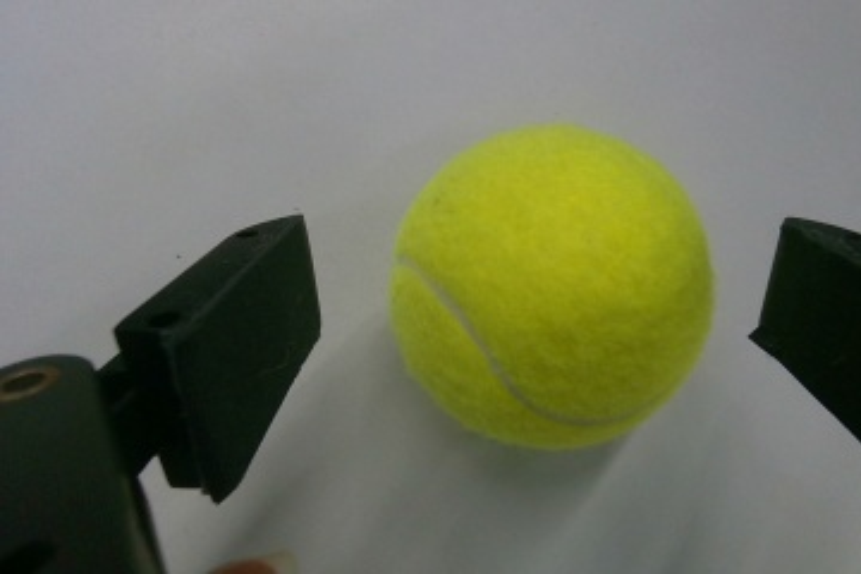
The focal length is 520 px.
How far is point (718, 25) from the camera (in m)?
0.206
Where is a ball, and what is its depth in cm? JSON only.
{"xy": [551, 288], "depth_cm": 7.9}
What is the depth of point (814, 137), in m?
0.193
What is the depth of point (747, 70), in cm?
19.9
